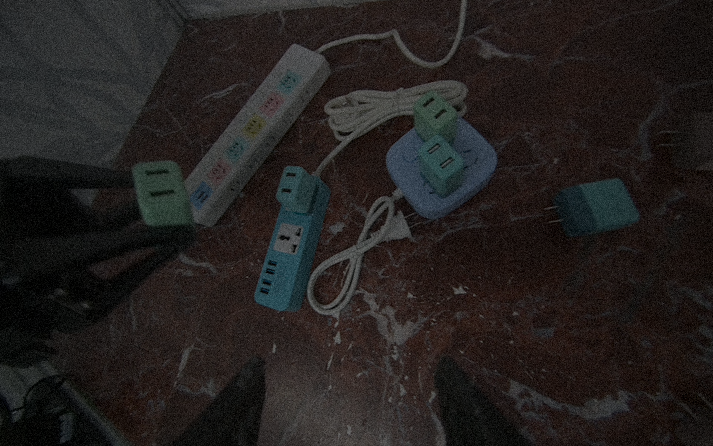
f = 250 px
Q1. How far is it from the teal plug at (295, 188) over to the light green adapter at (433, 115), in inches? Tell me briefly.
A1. Approximately 6.2 inches.

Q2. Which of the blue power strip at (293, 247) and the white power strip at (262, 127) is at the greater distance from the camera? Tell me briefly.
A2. Farther: the white power strip

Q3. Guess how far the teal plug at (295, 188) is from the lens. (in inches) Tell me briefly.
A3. Its depth is about 10.8 inches.

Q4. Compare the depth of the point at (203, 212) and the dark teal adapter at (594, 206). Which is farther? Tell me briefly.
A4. The point at (203, 212) is the farther one.

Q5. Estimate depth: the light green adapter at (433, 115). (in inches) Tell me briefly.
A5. 9.6 inches from the camera.

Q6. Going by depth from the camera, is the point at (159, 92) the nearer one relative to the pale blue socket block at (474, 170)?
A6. Nope

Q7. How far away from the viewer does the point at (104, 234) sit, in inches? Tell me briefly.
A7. I'd estimate 5.5 inches.

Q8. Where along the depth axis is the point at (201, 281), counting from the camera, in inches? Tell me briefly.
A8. Roughly 14.7 inches from the viewpoint.

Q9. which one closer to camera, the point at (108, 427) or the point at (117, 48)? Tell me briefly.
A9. I'd say the point at (108, 427).

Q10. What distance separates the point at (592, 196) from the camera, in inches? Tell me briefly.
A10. Approximately 8.9 inches.

